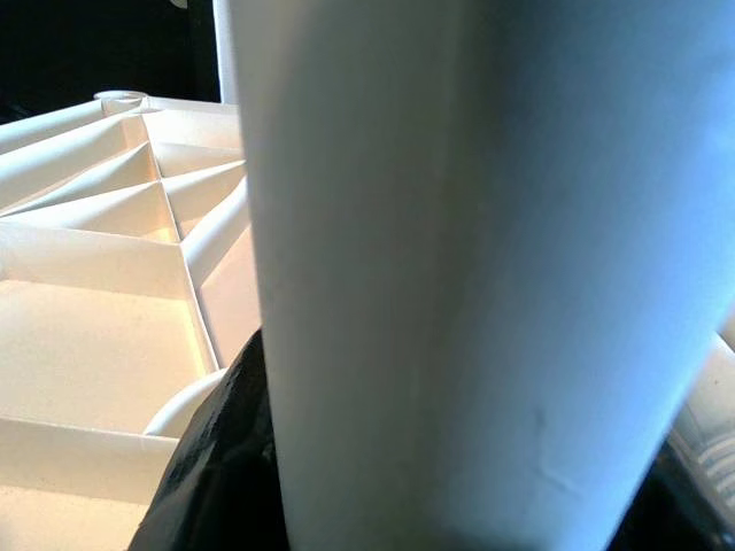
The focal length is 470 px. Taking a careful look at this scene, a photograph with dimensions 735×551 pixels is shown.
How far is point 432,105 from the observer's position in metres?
0.046

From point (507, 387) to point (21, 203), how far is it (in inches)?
10.30

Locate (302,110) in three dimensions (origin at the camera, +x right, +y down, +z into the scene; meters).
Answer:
(-0.007, -0.017, 0.050)

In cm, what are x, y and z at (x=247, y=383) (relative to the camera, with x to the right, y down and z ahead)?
(-1.7, 1.7, 6.6)

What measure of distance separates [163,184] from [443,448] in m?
0.247

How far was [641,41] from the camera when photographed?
0.042 metres

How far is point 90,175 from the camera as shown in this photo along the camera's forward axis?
0.254 metres

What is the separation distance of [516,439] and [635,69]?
1.65 inches

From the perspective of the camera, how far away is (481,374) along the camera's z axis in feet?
0.174

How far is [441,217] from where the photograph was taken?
0.159ft

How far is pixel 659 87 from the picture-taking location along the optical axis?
0.043 m

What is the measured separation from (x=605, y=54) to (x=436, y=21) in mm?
16

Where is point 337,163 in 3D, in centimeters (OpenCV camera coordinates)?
(-0.3, -1.1, 5.0)

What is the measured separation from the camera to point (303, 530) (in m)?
0.062

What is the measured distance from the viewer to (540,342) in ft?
0.168

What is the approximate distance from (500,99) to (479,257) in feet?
0.052

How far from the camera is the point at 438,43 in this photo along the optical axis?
0.044 metres

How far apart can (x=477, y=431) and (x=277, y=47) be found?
4.9cm
